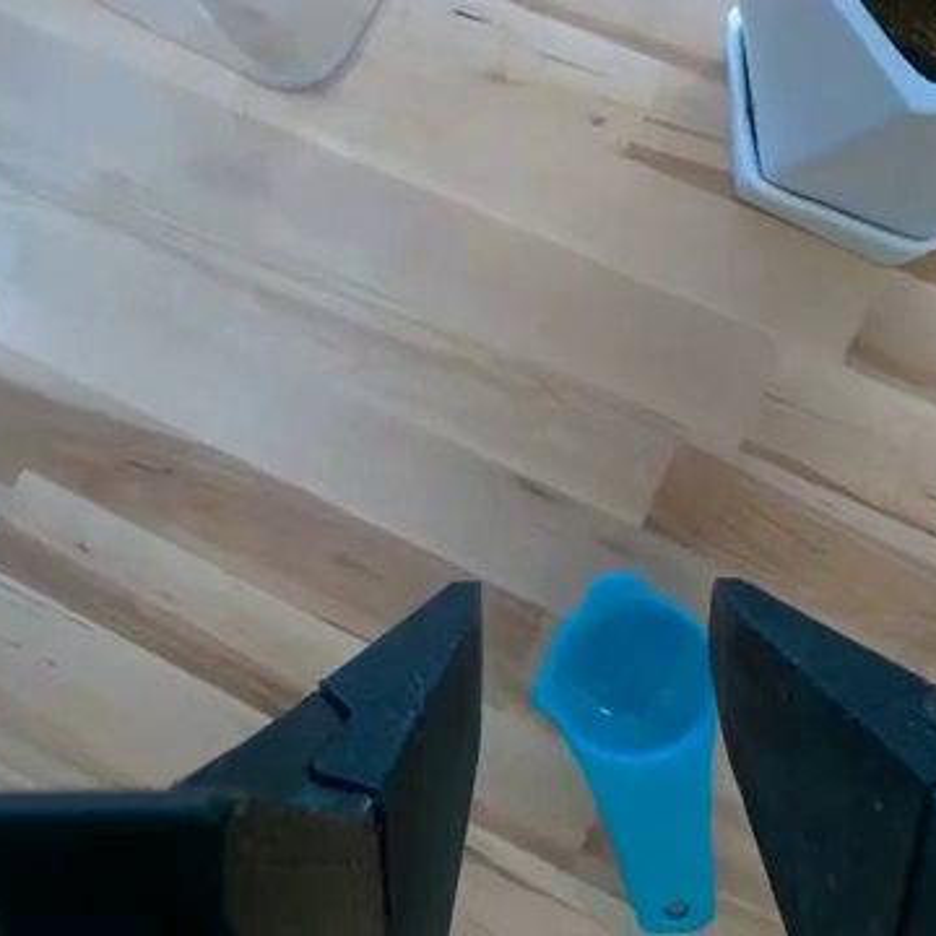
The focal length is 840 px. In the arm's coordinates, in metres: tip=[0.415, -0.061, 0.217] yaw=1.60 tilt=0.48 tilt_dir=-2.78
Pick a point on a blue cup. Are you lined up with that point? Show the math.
Blue cup: at (622, 687)
Going straight down, the gripper lands at: (648, 572)
Offset right in the image ≈ -0.009 m
Offset up in the image ≈ -0.043 m
Image right, in the arm's axes = (cos(yaw), sin(yaw)) = (cos(1.60), sin(1.60)) = (-0.029, 1.000)
Image up, in the arm's axes = (-sin(yaw), cos(yaw)) = (-1.000, -0.029)
Move = offset right * image right + offset up * image up = -0.009 * (-0.029, 1.000) + (-0.043) * (-1.000, -0.029) = (0.043, -0.008) m
Target = tip + move = (0.415, -0.061) + (0.043, -0.008) = (0.458, -0.069) m
Distance to move = sqrt(0.043^2 + (-0.008)^2) = 0.044 m
Lined up (within 0.02 m)? 0.044 >= 0.02, so no
